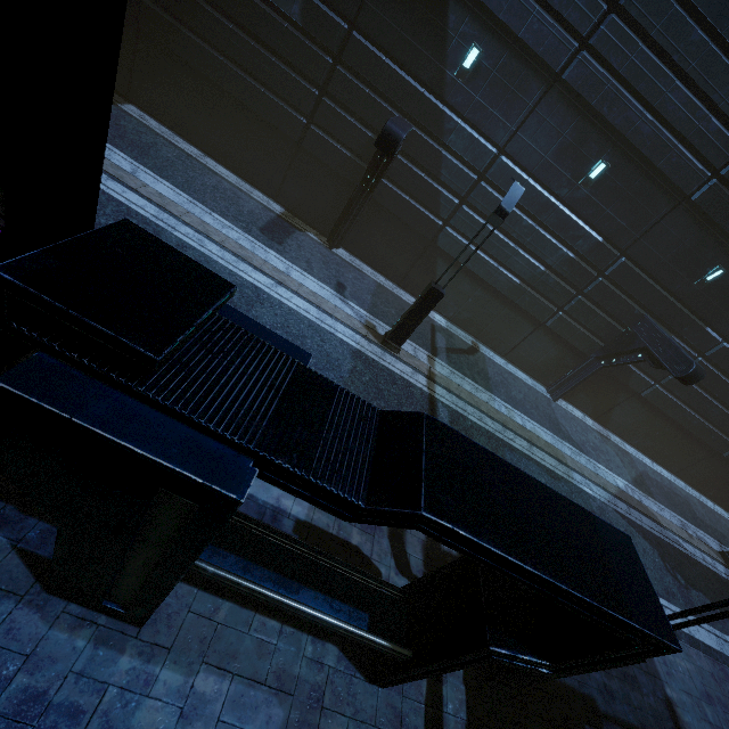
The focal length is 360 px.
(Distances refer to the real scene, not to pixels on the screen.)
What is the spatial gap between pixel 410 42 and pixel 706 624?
20052 mm

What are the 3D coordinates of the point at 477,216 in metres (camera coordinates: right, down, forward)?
(4.19, -5.46, 13.48)

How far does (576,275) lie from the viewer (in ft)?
46.3

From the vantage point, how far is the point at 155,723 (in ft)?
12.6

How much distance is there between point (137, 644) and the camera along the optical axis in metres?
4.16

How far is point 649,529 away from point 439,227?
44.9 feet

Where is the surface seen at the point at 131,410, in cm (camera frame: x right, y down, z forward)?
(-152, 30, 238)

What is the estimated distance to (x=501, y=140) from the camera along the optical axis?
480 inches

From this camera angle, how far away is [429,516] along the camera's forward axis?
2.71 m

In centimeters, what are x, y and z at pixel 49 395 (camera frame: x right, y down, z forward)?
(-187, 19, 217)

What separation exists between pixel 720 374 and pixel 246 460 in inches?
814

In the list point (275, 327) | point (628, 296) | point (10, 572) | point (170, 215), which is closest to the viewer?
point (10, 572)

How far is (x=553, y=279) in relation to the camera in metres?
14.3

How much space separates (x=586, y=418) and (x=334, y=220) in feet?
48.9

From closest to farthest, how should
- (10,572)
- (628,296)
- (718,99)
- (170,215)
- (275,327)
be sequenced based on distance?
(10,572)
(275,327)
(170,215)
(718,99)
(628,296)

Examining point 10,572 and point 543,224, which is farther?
point 543,224

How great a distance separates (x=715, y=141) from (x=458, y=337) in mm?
9883

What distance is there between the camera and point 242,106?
12742mm

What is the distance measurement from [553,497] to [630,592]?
1.01m

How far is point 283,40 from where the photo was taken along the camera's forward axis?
1138 centimetres

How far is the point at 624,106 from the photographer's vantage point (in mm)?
11062

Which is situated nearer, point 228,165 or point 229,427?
point 229,427

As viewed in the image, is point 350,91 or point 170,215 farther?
point 350,91
